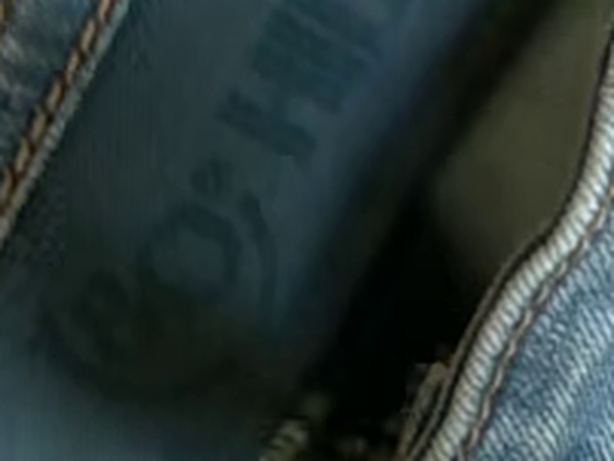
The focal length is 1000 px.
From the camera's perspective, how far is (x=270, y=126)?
0.094 metres

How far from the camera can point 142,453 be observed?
3.97 inches

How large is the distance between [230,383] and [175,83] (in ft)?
0.096

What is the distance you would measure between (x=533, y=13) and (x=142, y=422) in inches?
2.15

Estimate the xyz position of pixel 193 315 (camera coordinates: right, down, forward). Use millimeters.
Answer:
(-10, 8, 97)

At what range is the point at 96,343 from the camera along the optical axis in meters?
0.098

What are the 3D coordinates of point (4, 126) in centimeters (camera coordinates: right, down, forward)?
(-2.6, -0.9, 9.1)

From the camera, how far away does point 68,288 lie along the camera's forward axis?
0.096 m

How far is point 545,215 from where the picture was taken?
93 millimetres

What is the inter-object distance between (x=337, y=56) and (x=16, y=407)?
0.045m

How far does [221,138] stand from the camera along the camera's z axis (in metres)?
0.093

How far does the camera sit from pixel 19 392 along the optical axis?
0.099 metres

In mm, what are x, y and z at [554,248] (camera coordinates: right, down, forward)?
(23, 2, 90)

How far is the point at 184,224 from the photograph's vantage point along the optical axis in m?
0.095

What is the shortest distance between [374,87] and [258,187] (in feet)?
0.047

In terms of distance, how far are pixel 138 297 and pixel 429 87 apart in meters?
0.034

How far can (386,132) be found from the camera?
9.4 cm

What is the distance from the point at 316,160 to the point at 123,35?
0.066 feet
